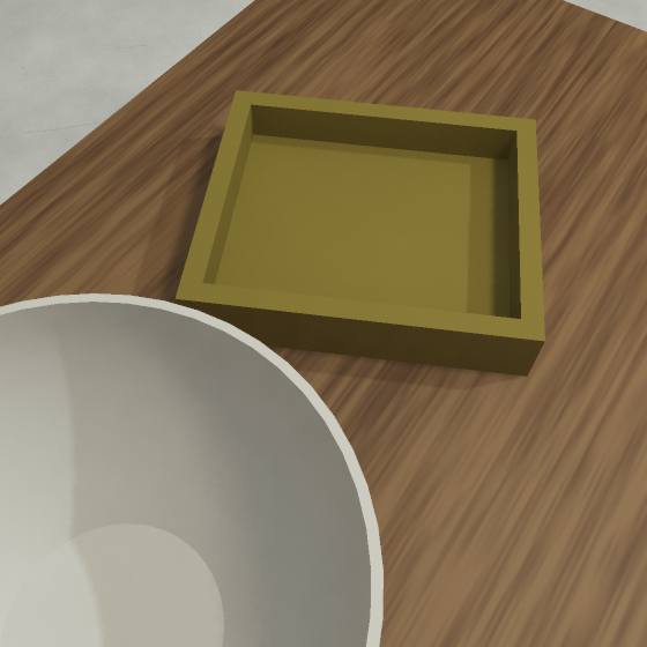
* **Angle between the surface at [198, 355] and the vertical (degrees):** 15
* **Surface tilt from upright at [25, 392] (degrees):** 25
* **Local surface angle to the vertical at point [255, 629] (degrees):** 43
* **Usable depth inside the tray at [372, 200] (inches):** 0.6
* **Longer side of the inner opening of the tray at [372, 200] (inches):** 3.9
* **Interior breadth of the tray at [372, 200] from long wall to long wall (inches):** 3.3
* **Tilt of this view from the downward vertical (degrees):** 33
